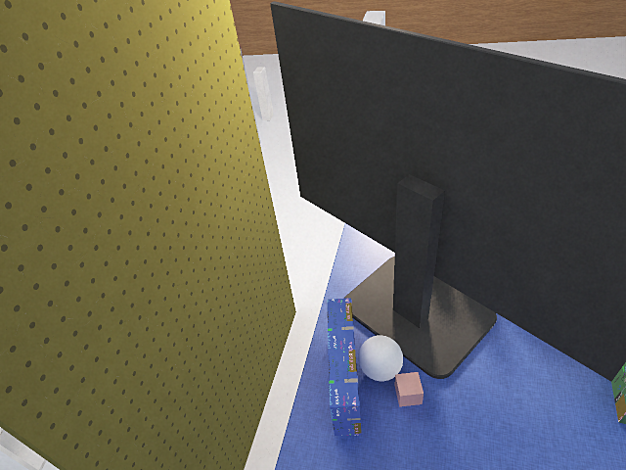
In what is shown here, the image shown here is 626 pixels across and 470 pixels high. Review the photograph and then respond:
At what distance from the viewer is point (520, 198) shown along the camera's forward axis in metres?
0.474

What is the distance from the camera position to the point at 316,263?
184.8 centimetres

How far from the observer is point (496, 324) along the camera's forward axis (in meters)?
0.722

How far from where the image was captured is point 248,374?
1251 mm

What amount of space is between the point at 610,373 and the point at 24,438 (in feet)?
2.305

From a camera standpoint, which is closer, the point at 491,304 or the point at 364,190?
the point at 491,304

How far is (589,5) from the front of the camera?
3.047 meters

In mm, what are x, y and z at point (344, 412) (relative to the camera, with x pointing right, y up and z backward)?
(41, -230, -568)

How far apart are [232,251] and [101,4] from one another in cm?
59.6

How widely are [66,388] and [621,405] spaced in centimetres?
74.7

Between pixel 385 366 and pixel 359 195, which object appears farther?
pixel 359 195

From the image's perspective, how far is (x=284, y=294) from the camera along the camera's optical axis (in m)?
1.506

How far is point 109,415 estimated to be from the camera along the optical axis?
680 mm

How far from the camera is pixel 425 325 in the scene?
28.47 inches

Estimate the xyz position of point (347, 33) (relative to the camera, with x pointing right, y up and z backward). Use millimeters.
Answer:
(42, 242, -529)

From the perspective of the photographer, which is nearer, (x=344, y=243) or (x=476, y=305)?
(x=476, y=305)

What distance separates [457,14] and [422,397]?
3.292 metres
